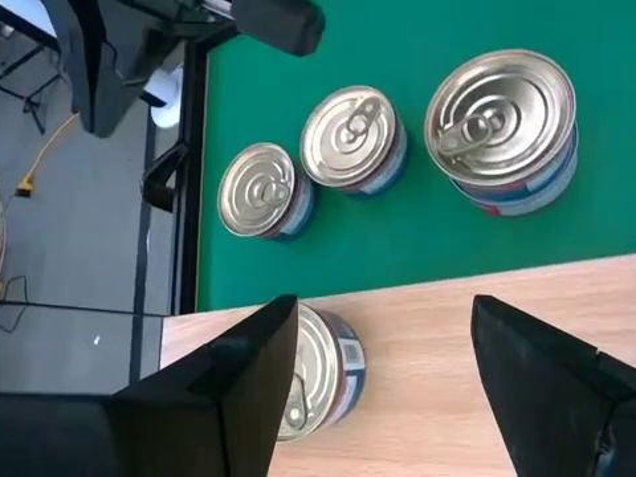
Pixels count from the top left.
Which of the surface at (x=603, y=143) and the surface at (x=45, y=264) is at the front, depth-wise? The surface at (x=603, y=143).
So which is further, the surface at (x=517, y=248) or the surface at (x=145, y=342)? The surface at (x=145, y=342).
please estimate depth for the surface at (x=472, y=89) About 25.7 centimetres.
